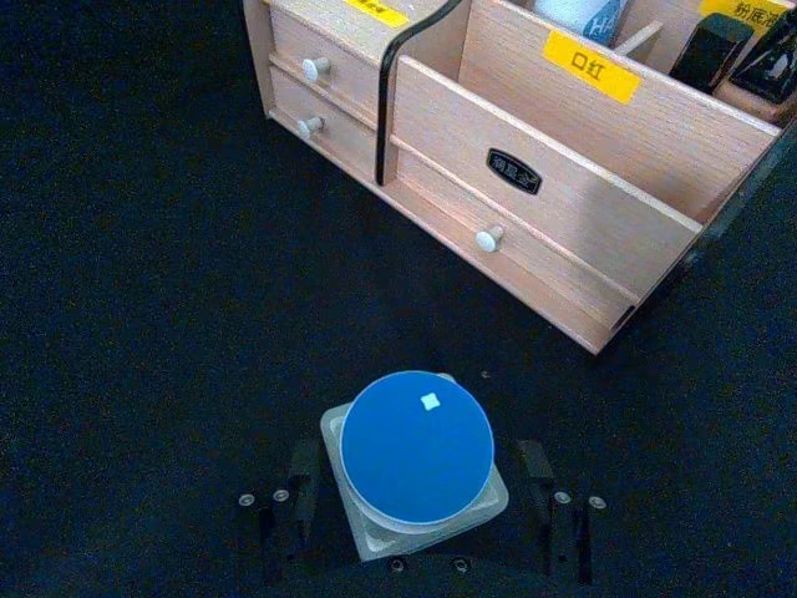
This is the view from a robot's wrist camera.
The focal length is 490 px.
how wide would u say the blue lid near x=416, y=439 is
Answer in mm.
about 52 mm
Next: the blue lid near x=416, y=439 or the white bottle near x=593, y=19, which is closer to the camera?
the blue lid
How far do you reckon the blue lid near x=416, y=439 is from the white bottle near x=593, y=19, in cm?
about 22 cm
